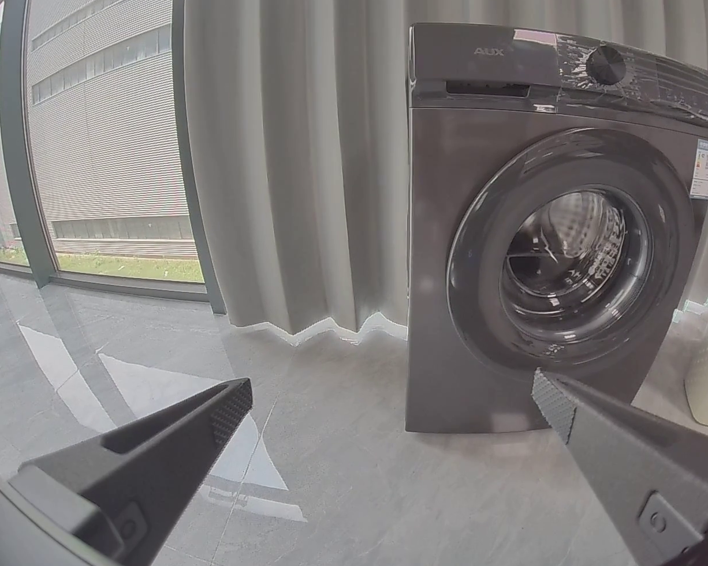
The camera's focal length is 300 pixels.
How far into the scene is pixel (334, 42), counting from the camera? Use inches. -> 24 in
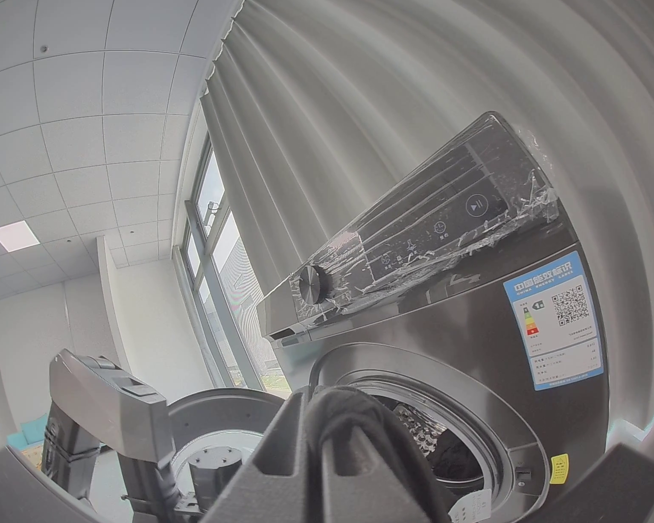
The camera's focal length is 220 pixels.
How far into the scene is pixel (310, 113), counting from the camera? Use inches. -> 32 in
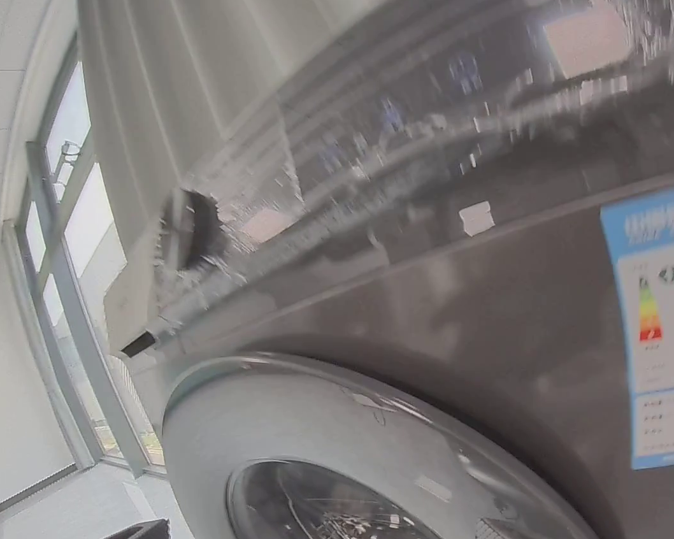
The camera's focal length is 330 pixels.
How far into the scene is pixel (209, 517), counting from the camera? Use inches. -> 12 in
